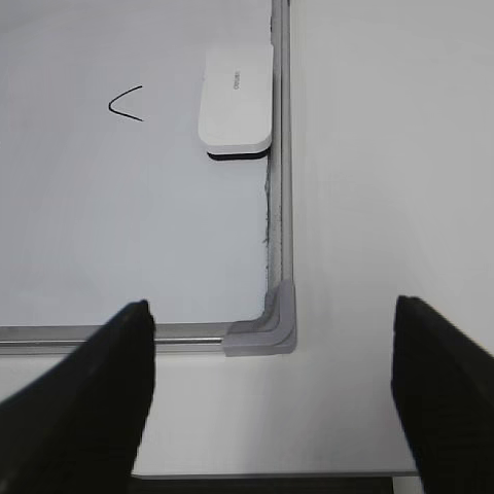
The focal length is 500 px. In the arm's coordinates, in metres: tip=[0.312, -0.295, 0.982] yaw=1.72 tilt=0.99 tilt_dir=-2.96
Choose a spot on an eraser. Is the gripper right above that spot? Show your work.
Eraser: at (237, 98)
Where the gripper would land: (281, 452)
Error right in the image ≈ -0.030 m
Error up in the image ≈ 0.274 m
Image right, in the arm's axes = (cos(yaw), sin(yaw)) = (cos(1.72), sin(1.72)) = (-0.149, 0.989)
Image up, in the arm's axes = (-sin(yaw), cos(yaw)) = (-0.989, -0.149)
Move = error right × image right + error up × image up = -0.030 × (-0.149, 0.989) + 0.274 × (-0.989, -0.149) = (-0.267, -0.070) m
Goal = tip + move = (0.312, -0.295) + (-0.267, -0.070) = (0.045, -0.365) m
Length of the move = √((-0.267)² + (-0.070)²) = 0.276 m
Lined up (within 0.02 m)? 0.276 ≥ 0.02, so no
